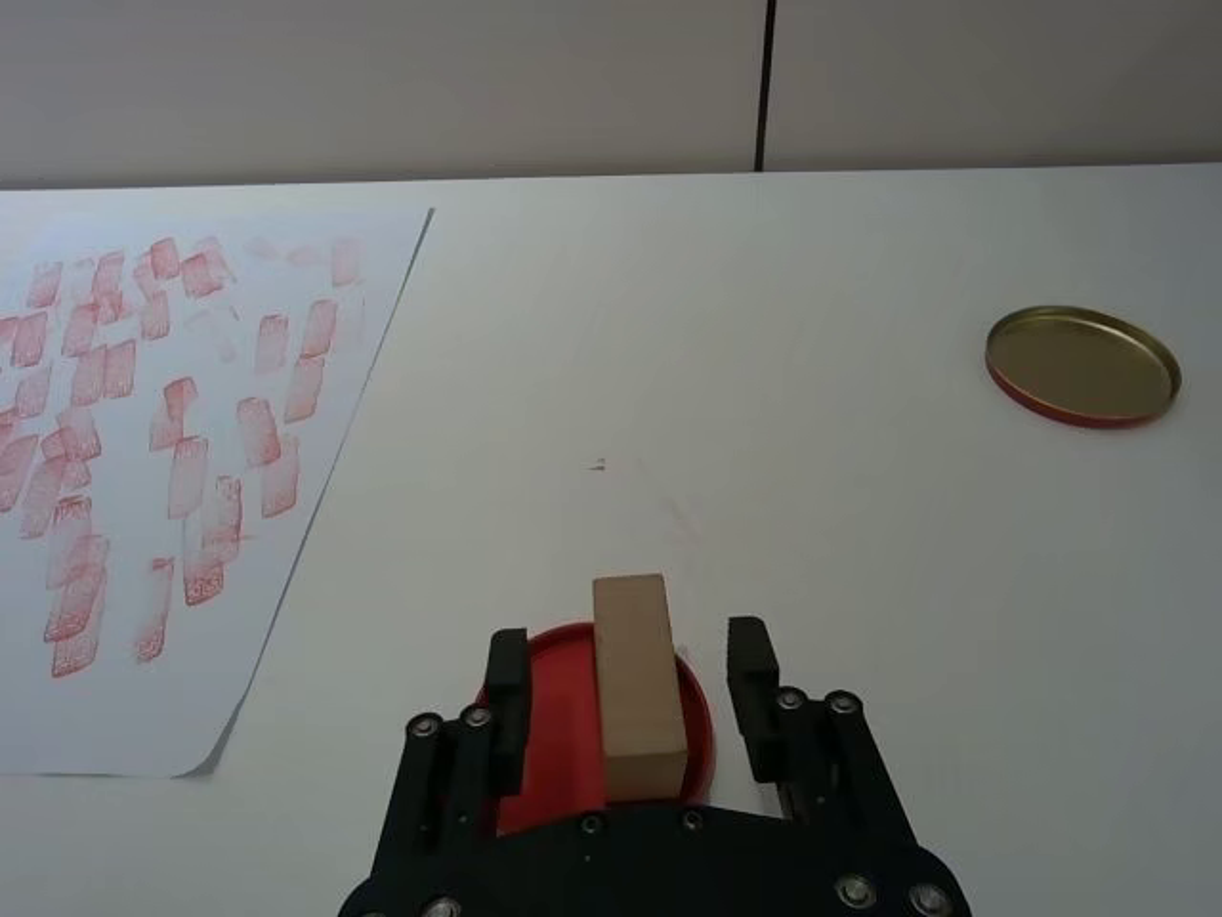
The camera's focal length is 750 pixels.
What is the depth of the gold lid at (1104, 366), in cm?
28.0
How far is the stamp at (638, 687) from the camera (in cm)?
15.9
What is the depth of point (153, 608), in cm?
24.2
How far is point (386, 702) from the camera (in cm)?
21.6
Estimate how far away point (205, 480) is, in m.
0.28
